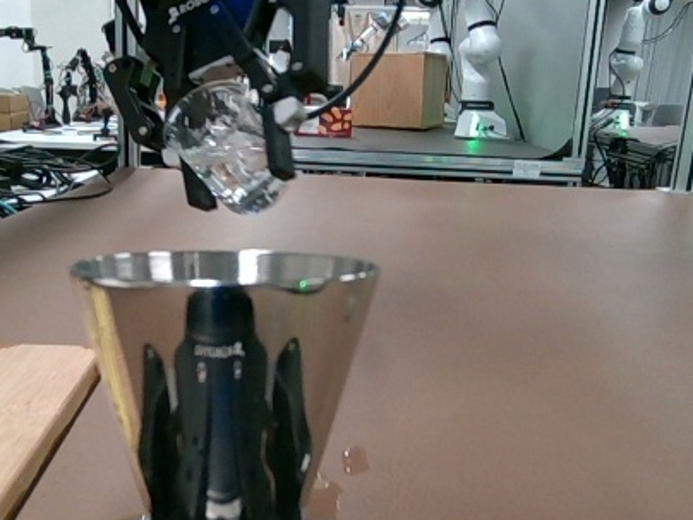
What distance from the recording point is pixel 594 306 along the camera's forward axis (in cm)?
64.8

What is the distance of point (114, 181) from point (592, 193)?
938 mm

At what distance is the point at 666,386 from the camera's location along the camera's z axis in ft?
1.57

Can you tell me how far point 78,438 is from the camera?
13.96 inches

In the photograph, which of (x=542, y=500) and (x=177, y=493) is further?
(x=542, y=500)

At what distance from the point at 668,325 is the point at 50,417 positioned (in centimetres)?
51.5

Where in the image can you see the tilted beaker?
(230,155)

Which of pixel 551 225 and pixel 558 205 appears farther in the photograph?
pixel 558 205

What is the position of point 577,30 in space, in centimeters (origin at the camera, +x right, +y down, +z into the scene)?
(71.8, -72.1, 213.1)

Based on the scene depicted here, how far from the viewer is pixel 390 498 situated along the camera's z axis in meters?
0.33

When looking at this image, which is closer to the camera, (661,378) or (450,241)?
(661,378)

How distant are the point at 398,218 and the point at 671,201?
2.016 ft

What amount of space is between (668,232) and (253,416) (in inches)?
40.95

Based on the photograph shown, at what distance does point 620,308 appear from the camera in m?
0.65

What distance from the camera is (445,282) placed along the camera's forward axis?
2.284ft

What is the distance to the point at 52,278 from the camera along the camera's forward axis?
0.63m

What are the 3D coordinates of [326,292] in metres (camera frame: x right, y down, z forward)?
(-0.003, 0.005, 0.099)

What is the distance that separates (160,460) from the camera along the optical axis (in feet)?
0.32
